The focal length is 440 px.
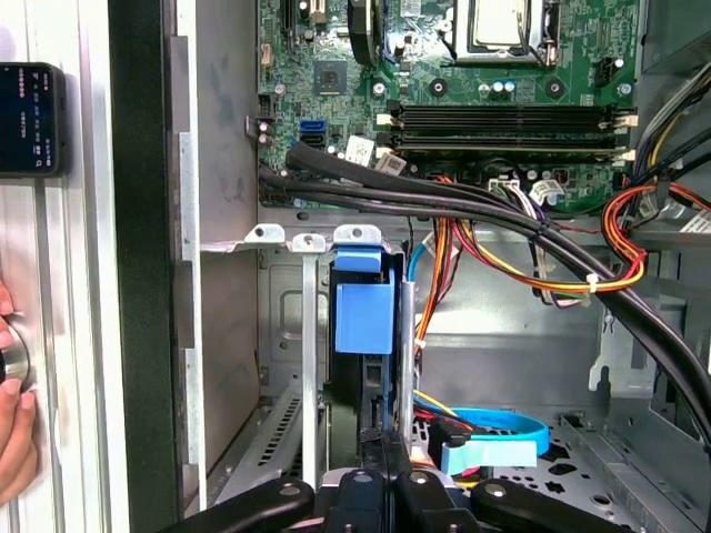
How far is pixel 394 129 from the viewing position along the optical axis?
0.283 meters

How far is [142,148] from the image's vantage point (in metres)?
0.146

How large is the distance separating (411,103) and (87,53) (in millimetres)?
239

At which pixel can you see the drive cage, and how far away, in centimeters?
(308, 332), 16.9 centimeters

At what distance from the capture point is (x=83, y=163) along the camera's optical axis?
325 millimetres

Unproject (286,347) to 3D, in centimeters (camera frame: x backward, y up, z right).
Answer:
(-32.5, -5.6, -5.2)

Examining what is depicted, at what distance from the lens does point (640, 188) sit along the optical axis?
254 mm

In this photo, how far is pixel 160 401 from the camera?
15.4cm

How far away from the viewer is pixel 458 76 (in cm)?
28.5

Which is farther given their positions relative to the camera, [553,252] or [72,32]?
[72,32]

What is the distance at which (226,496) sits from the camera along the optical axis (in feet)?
0.637

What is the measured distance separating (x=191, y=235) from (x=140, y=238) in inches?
0.65

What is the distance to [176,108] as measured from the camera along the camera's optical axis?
0.149 meters

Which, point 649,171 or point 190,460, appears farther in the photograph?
point 649,171

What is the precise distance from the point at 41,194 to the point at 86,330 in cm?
10.8

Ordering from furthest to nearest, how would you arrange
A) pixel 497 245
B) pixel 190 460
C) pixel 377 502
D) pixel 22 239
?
pixel 22 239 → pixel 497 245 → pixel 190 460 → pixel 377 502

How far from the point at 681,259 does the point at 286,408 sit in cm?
24.9

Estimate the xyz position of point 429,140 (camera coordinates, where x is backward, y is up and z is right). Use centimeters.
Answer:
(-28.4, 8.5, 4.8)
